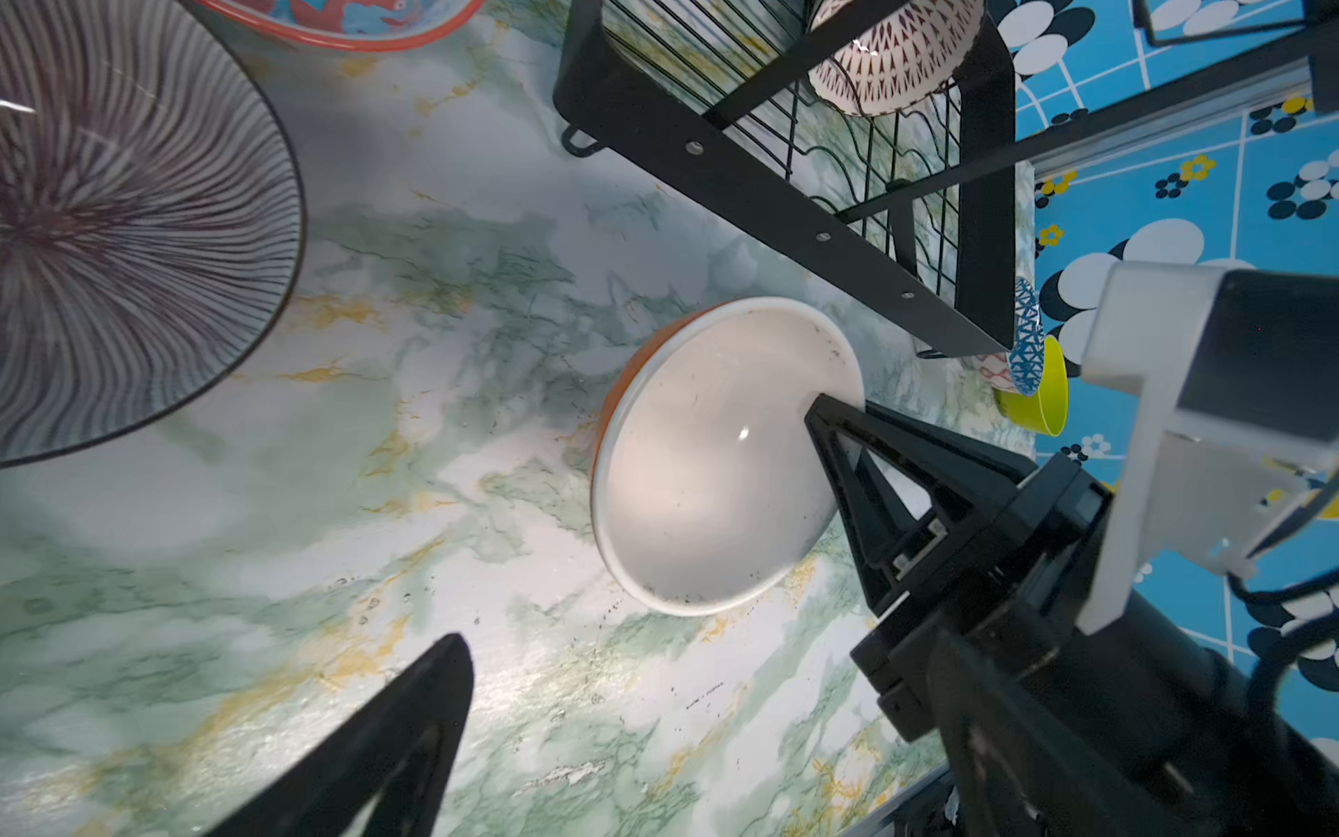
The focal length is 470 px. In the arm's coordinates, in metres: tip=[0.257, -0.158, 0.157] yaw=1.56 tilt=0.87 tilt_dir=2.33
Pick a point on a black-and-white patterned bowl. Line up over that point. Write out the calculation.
Black-and-white patterned bowl: pixel (150, 187)
Going straight down, the gripper lands at: (477, 545)
Offset right in the image ~ -0.100 m
Offset up in the image ~ 0.111 m
Image right, in the arm's axes = (cos(yaw), sin(yaw)) = (cos(1.56), sin(1.56)) = (0.011, 1.000)
Image up, in the arm's axes = (-sin(yaw), cos(yaw)) = (-1.000, 0.011)
Move = offset right * image right + offset up * image up = -0.100 * (0.011, 1.000) + 0.111 * (-1.000, 0.011) = (-0.112, -0.099) m
Target = tip + move = (0.257, -0.158) + (-0.112, -0.099) = (0.145, -0.257) m
Distance to move = sqrt((-0.112)**2 + (-0.099)**2) = 0.149 m
Lined up to begin with (within 0.02 m)? 0.149 >= 0.02, so no
